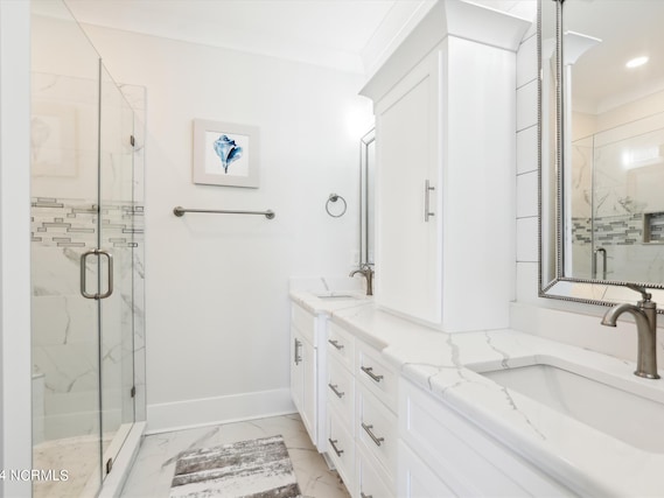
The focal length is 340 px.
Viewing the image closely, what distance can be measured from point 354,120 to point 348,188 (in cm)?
50

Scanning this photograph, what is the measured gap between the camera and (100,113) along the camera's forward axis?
1724 millimetres

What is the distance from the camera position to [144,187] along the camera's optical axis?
6.99 feet

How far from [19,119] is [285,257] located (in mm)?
1691

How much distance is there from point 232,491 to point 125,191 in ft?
5.52

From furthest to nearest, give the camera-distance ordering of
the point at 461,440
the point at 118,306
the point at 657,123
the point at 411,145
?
the point at 118,306
the point at 411,145
the point at 657,123
the point at 461,440

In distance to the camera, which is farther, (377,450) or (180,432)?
(180,432)

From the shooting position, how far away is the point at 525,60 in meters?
1.26

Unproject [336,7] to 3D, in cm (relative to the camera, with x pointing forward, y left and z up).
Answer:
(203, -3, 143)

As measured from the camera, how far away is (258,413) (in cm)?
230

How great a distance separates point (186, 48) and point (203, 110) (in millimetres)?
399

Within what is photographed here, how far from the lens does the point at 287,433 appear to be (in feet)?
6.91

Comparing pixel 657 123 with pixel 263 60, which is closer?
pixel 657 123

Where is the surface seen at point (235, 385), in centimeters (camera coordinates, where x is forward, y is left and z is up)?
(228, 64, -90)

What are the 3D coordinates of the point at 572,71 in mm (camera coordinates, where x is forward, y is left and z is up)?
(1090, -770, 568)

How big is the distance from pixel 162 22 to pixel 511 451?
8.86ft

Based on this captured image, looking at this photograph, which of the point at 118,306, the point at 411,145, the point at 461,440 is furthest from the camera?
the point at 118,306

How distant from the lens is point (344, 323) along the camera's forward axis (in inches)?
56.0

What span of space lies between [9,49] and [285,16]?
174cm

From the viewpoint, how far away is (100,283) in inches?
68.4

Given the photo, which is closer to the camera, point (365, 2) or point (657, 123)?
point (657, 123)

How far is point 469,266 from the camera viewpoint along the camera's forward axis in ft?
4.07

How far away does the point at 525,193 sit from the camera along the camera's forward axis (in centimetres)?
126
